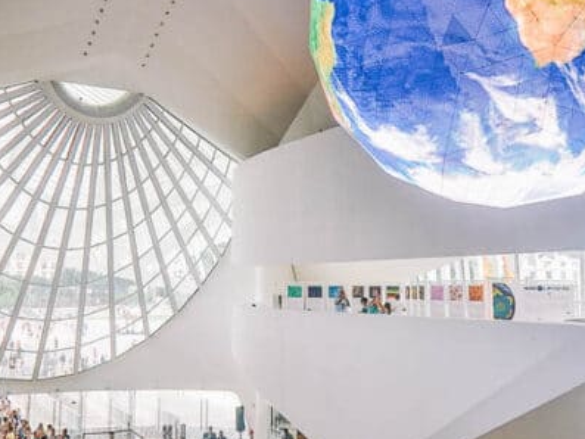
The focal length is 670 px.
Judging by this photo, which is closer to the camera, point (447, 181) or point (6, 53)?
point (447, 181)

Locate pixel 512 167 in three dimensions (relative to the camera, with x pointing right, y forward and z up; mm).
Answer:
(1184, 3693, 288)

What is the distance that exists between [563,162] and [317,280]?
1838 cm

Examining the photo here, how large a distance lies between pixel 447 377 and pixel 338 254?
3610 millimetres

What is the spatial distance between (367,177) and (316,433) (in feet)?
16.0

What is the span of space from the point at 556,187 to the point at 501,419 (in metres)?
6.40

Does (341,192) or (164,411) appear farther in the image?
(164,411)

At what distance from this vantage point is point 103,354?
23.7 m

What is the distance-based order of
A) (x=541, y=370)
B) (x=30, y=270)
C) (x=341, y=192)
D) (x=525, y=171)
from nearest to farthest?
1. (x=525, y=171)
2. (x=541, y=370)
3. (x=341, y=192)
4. (x=30, y=270)

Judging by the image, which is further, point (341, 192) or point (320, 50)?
point (341, 192)

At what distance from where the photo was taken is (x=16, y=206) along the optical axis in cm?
2308

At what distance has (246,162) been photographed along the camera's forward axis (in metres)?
16.8

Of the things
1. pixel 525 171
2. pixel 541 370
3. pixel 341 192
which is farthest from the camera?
pixel 341 192

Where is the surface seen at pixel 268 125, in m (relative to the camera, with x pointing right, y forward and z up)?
(-0.64, 17.32, 2.45)

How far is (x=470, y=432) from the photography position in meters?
9.92

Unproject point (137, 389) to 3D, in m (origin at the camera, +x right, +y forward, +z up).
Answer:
(-5.56, 23.64, -6.05)

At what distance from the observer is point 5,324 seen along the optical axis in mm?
22551

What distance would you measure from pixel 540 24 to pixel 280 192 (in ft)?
39.0

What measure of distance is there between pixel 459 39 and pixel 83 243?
894 inches

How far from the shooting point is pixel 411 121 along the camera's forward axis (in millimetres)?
3700

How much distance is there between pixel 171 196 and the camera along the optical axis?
84.3ft

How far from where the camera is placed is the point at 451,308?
10.9m

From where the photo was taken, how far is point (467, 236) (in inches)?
400
